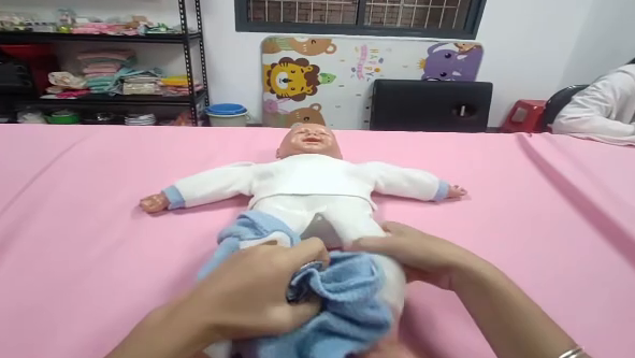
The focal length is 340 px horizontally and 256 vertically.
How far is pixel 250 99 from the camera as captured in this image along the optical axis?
7.445 feet

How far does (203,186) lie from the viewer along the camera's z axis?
522mm

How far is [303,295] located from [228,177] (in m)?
0.295

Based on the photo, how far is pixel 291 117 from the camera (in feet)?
7.796

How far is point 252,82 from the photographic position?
2.188 metres

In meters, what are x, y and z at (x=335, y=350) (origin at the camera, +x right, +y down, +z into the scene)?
(0.012, 0.154, 0.276)

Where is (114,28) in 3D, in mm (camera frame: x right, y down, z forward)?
(-1219, -1179, 1839)

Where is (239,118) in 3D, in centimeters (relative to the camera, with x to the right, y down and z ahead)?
(-54.0, -55.1, 232.2)

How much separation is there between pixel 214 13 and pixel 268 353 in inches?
92.14

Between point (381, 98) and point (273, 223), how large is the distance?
84.71 inches

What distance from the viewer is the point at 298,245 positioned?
291 mm

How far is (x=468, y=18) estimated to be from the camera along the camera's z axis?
2204 millimetres

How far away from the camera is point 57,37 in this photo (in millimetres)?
1913

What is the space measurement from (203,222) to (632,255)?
55.1 centimetres

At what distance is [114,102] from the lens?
2198mm

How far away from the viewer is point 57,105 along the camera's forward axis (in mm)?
2272
